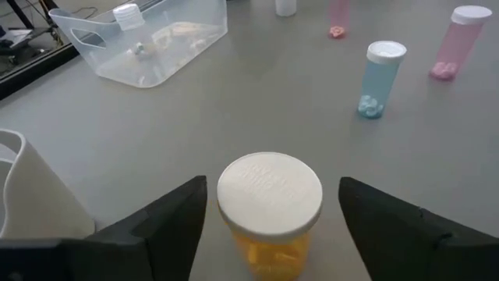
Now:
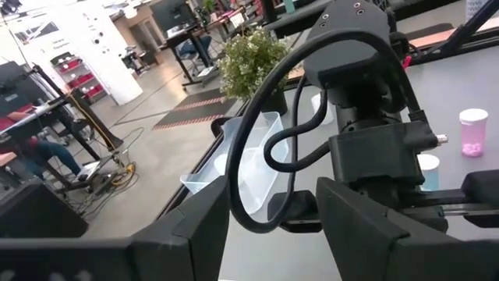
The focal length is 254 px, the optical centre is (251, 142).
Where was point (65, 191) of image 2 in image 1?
out of view
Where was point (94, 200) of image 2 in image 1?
hidden
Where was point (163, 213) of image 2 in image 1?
[31, 65]
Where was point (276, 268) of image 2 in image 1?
[142, 152]
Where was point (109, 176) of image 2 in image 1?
[42, 51]
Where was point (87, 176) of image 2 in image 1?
[12, 43]
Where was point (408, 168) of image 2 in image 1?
moved
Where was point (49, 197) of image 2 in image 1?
out of view
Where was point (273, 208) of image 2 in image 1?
moved
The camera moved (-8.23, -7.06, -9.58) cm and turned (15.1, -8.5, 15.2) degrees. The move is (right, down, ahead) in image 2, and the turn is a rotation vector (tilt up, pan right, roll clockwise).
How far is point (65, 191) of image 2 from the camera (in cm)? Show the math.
Same point in image 1: out of view, so can't triangulate
Estimated depth ≈ 298.3 cm
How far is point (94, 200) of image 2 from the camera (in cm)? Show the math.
Same point in image 1: hidden, so can't triangulate
Estimated depth ≈ 273.0 cm
